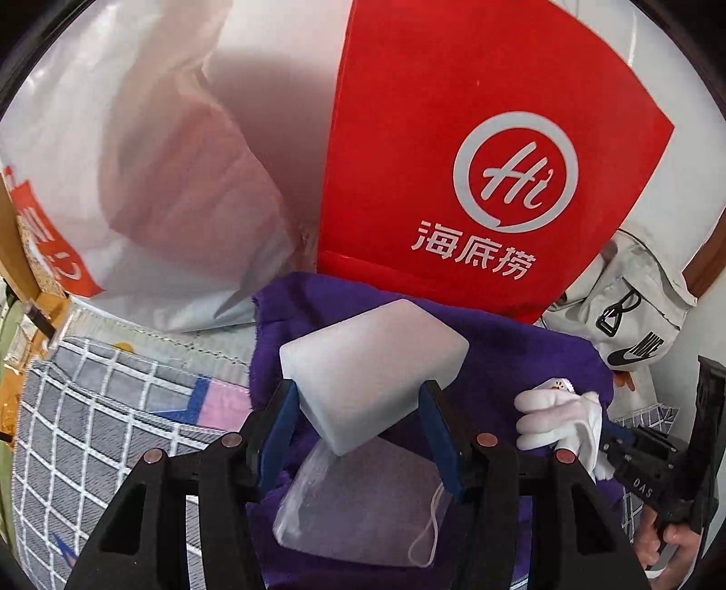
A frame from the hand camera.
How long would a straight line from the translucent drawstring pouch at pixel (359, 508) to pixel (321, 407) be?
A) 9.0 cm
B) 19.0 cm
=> A
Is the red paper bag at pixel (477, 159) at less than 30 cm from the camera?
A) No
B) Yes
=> B
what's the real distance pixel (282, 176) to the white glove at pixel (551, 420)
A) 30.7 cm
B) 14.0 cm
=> A
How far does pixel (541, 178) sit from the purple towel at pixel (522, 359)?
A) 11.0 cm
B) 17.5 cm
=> B
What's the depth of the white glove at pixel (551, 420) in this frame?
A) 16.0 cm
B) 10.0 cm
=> A
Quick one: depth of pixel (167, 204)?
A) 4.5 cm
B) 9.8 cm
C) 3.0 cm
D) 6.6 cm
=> B
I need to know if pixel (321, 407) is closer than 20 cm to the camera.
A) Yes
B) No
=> A
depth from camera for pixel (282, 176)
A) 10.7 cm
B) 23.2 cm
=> B
